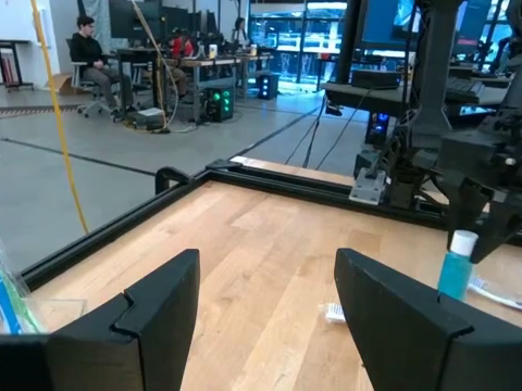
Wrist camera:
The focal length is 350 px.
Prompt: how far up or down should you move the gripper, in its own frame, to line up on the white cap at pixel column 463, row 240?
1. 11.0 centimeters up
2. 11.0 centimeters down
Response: 2.

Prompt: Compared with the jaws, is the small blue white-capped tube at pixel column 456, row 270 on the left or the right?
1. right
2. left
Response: 1.

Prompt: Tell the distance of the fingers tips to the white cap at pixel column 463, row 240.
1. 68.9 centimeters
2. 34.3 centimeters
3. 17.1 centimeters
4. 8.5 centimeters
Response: 2.

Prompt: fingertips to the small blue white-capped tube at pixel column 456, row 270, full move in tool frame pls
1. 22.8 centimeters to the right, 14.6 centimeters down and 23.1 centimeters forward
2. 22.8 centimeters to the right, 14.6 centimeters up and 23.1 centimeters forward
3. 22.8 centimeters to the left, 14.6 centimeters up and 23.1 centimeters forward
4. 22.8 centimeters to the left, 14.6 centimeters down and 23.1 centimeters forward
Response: 1.

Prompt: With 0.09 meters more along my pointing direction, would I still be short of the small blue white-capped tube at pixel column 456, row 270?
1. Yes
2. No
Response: 1.

